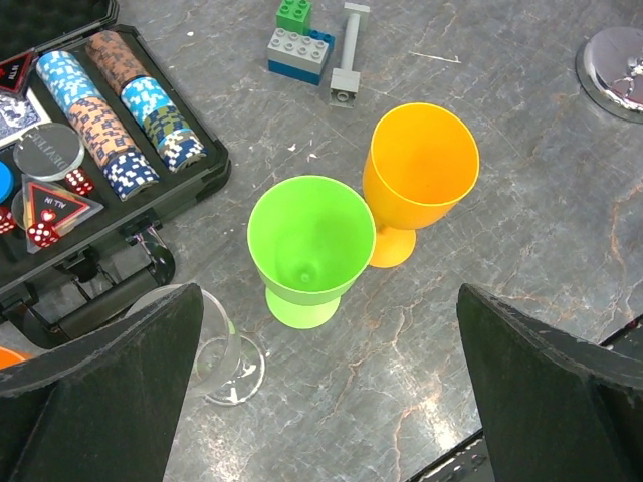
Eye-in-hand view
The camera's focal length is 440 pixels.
The actual distance between the point at (387, 139) and the point at (516, 387) is close to 10.6 inches.
The actual distance between the point at (418, 197) and the point at (511, 227) is close to 6.2 inches.
The actual distance between the point at (284, 282) and the point at (386, 249) is close to 4.7 inches.
The distance between the lens and the point at (386, 249) is 17.2 inches.
The estimated depth of the point at (16, 453) from the camera is 2.5 inches.
The camera's distance to the point at (284, 282) comes out to 14.6 inches.
